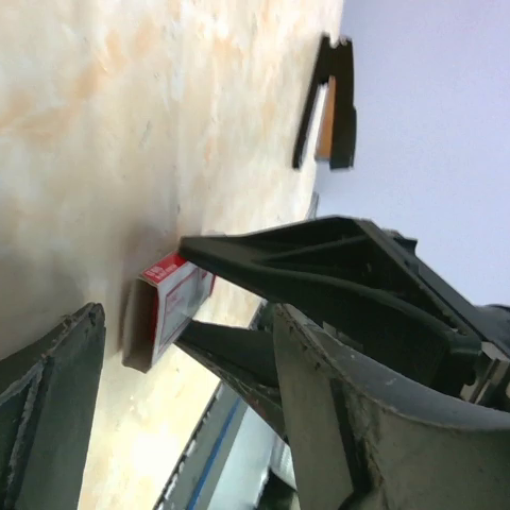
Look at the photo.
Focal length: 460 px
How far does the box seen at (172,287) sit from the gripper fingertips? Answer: The fingertips are 0.038 metres from the box seen at (172,287).
